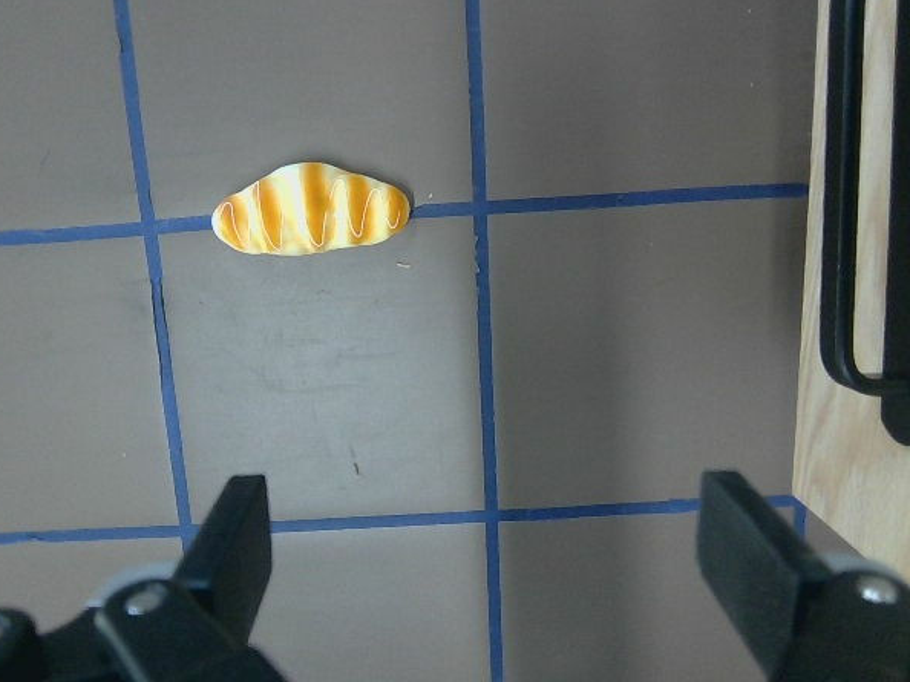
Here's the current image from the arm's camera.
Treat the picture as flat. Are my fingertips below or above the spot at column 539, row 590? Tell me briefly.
The fingertips appear above the spot at column 539, row 590 in the picture.
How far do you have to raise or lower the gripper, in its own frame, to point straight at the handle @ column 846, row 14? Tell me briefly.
Go 0.135 meters up.
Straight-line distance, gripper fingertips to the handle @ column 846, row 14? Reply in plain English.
Distance from the fingertips to the handle @ column 846, row 14: 0.290 meters.
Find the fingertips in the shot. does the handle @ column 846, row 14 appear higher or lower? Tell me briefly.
The handle @ column 846, row 14 is higher in the shot.
